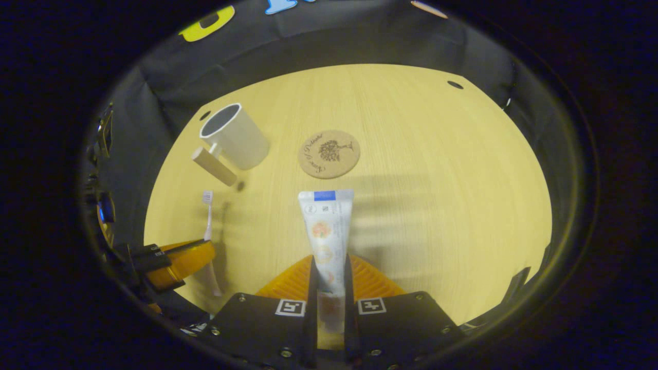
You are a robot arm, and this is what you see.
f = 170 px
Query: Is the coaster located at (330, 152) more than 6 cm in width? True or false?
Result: True.
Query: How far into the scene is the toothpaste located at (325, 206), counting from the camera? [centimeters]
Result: 11.0 cm.
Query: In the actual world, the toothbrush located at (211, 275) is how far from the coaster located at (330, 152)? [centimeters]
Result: 26.6 cm.
